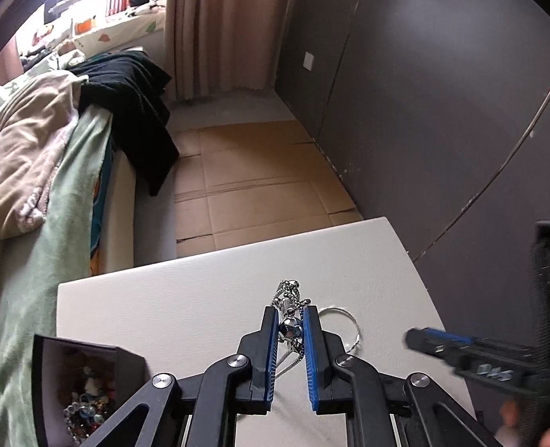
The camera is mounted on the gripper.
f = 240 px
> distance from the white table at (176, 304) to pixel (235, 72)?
1506 millimeters
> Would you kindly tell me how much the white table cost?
I can't tell from the photo
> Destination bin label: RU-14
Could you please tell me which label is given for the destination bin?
The destination bin label is RU-14.
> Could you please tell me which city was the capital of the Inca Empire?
The capital of the Inca Empire was Cusco.
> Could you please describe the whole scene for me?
A gripper with two dark fingers is over a white table, with shiny silver-coloured jewellery at its tips. A dark open box holding small beaded items sits at the lower left, and a blurry dark device is at the right. Behind the table are a bed covered with fabrics, a floor partly covered in cardboard, a curtain and a dark grey surface.
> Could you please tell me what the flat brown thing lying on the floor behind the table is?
A sheet of cardboard
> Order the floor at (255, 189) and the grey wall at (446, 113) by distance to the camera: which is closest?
the grey wall
